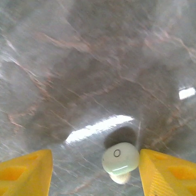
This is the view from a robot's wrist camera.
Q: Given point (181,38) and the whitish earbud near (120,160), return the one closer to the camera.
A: point (181,38)
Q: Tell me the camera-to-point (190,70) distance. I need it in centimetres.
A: roughly 7 cm
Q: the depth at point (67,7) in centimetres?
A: roughly 6 cm
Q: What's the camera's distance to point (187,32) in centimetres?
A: roughly 6 cm
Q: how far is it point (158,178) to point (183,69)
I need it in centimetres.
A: roughly 5 cm
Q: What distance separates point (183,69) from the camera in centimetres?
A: roughly 7 cm
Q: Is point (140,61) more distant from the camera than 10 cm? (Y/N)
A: N
